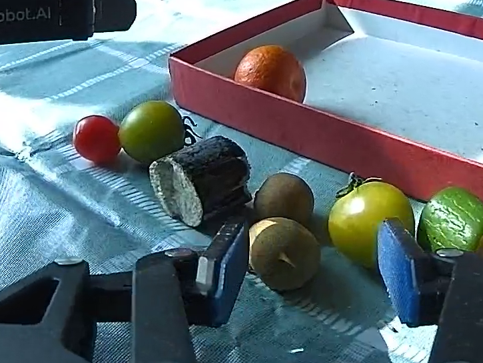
If a spotlight sweeping sideways lit the green tomato at (364, 205) first and then the brown kiwi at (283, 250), which way was it moving, left or right? -> left
Which side should I shove the green tomato at (364, 205) from, right or left, so it slides out of the frame across the more distant side edge? -> right
Suppose one were moved onto the camera's line of sight to the other, both keeping their distances. Which of the green tomato at (364, 205) or the orange at (272, 70) would be blocked? -> the orange
Where would you grab the red tomato at (98, 145), its left or right side, to pull it in toward the middle of the image? -> right
Swiping on a touchscreen showing this image from the red tomato at (98, 145) straight over to the orange at (272, 70), would the swipe go right or left? -> right
If the photo is trimmed a little at a time from the bottom, which of the red tomato at (98, 145) or the orange at (272, 70) gets cut off first? -> the red tomato
